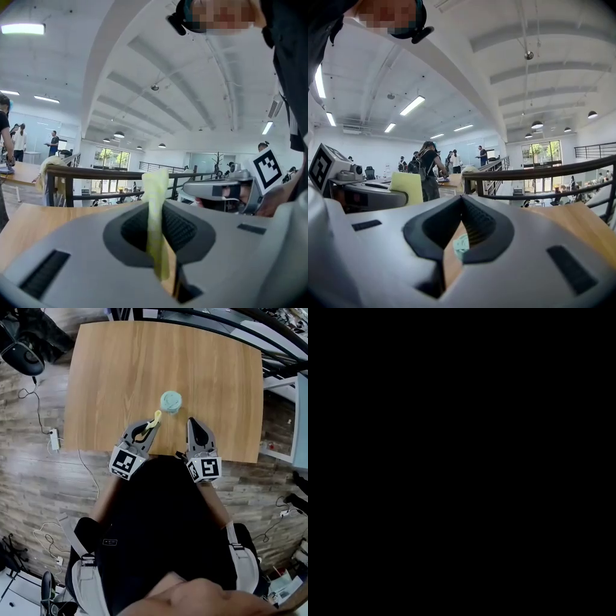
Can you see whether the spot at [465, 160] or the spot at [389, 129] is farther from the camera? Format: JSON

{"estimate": "spot at [465, 160]"}

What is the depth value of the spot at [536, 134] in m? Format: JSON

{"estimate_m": 4.80}

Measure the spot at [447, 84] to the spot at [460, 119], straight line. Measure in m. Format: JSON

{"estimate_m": 2.73}

